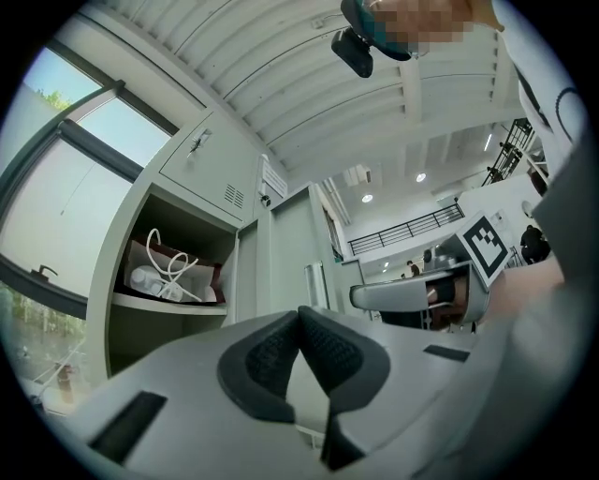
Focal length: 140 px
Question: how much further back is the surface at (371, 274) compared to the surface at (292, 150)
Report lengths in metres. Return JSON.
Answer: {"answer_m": 4.76}

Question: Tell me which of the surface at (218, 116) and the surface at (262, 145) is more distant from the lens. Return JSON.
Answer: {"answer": "surface at (262, 145)"}

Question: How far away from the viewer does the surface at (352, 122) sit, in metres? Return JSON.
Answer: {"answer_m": 1.34}

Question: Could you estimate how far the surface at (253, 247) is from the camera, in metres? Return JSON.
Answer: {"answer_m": 0.34}

